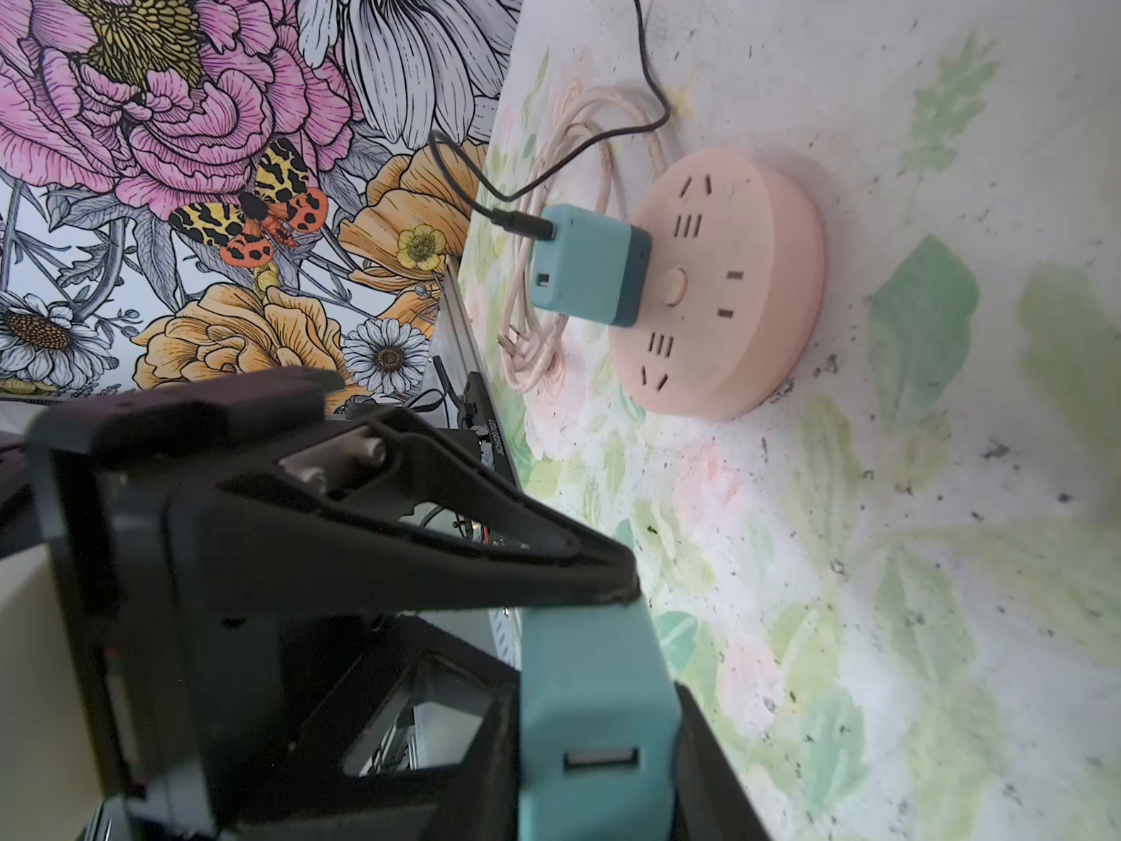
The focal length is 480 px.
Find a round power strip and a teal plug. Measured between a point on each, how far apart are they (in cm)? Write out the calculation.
Round power strip: at (709, 350), depth: about 18.2 cm
Teal plug: at (591, 261), depth: about 20.2 cm
Difference across the image: about 5.9 cm
Depth difference = 20.2 - 18.2 = 2.0 cm
Total distance = sqrt(difference across the image^2 + depth difference^2) = sqrt(5.9^2 + 2.0^2) = 6.2 cm
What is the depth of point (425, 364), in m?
0.72
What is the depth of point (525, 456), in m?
0.40
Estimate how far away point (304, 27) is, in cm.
44.3
